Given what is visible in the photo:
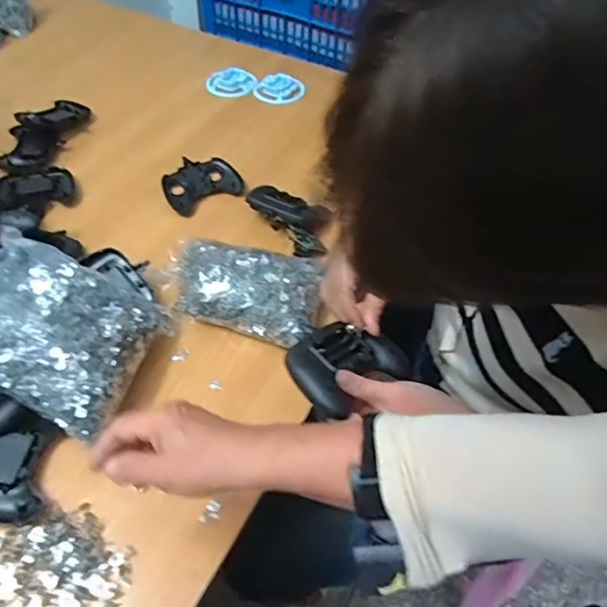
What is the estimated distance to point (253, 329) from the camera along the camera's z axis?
64.8 cm

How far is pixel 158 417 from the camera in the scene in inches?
15.33

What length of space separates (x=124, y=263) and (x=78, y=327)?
0.167m

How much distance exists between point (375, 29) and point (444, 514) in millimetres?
282

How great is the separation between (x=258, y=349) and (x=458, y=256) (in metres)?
0.435

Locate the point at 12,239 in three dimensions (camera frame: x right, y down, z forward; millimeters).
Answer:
(-334, -75, 584)

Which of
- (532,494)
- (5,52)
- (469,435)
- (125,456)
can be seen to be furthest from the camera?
(5,52)

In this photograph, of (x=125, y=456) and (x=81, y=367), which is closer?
(x=125, y=456)

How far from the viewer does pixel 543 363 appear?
48.2cm

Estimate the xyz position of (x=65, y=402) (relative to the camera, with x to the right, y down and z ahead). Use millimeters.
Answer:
(-241, 99, 531)

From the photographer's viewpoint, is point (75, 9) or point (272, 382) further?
point (75, 9)

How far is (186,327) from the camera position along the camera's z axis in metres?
0.669

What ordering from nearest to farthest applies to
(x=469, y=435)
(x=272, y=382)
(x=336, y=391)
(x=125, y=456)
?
(x=469, y=435), (x=125, y=456), (x=336, y=391), (x=272, y=382)

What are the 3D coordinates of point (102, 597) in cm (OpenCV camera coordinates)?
(-18.4, 26.6, 49.5)

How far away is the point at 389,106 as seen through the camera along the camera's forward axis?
0.713ft

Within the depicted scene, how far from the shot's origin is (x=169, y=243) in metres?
0.758

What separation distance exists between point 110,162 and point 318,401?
0.605 meters

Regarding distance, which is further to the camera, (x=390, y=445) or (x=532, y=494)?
(x=390, y=445)

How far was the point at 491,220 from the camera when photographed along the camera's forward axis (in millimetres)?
236

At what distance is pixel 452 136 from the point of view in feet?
0.702

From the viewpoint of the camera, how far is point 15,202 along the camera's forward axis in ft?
2.578

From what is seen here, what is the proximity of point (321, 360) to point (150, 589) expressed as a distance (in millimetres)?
262

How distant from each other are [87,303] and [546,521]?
462mm
